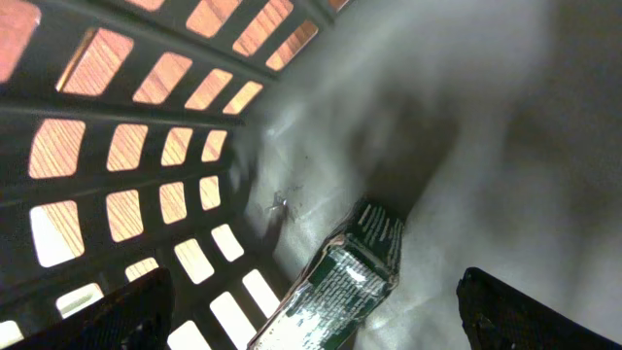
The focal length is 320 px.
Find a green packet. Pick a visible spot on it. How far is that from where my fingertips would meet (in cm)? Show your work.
Where the fingertips would meet: pixel (310, 287), depth ≈ 9.5 cm
Green packet: pixel (348, 278), depth ≈ 10.2 cm
Forward = object depth - fingertip depth = 10.2 - 9.5 = 0.7 cm
Right of the fingertips ≈ 1.2 cm
Down from the fingertips ≈ 0.0 cm
Straight-line distance = √(forward² + right² + down²) = √(0.7² + 1.2² + 0.0²) = 1.4 cm
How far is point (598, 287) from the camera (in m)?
0.130
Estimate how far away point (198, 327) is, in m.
0.129
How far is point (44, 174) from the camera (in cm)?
10.2
